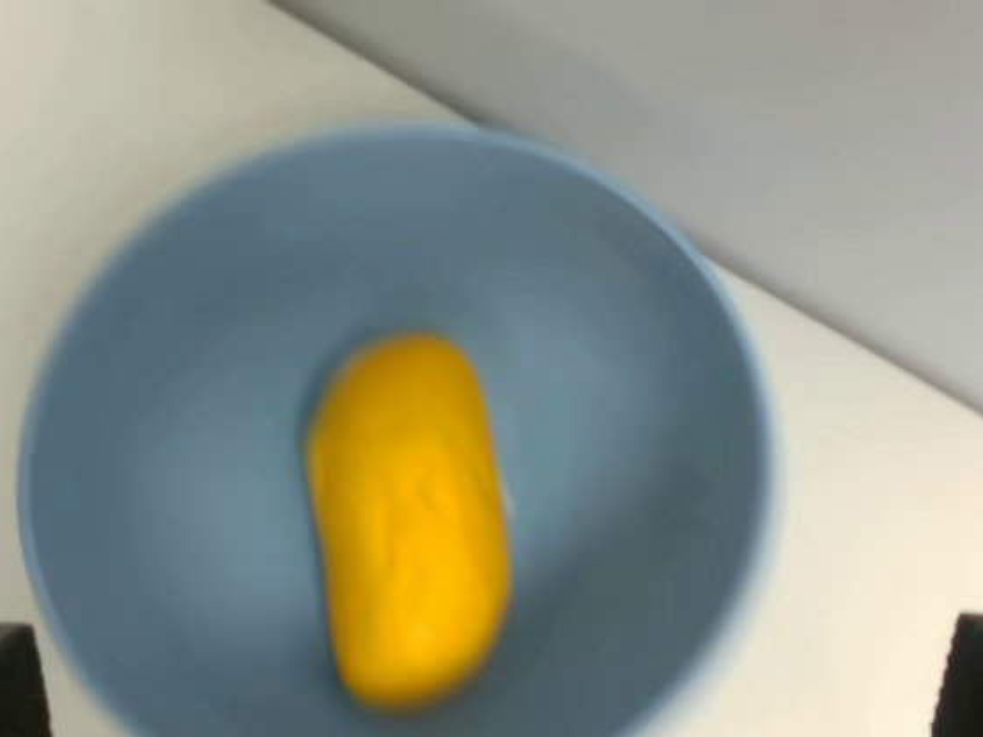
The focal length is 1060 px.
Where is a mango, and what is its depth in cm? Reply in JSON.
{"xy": [404, 486], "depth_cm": 31.7}
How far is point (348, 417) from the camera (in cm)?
32.9
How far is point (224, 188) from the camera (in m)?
0.308
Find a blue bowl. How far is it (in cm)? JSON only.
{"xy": [169, 541], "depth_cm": 33.4}
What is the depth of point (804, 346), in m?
0.392
